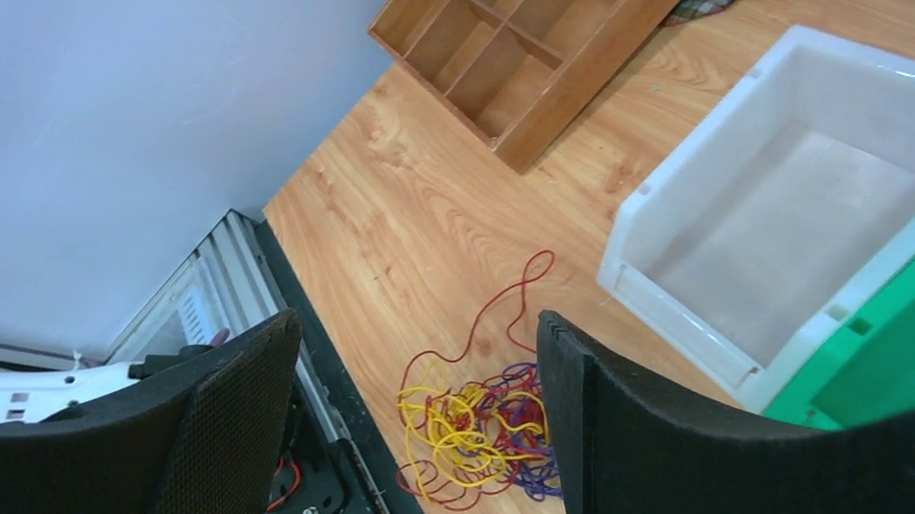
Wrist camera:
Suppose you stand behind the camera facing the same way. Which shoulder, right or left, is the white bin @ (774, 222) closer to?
Right.
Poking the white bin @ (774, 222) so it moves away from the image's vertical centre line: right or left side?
Left.
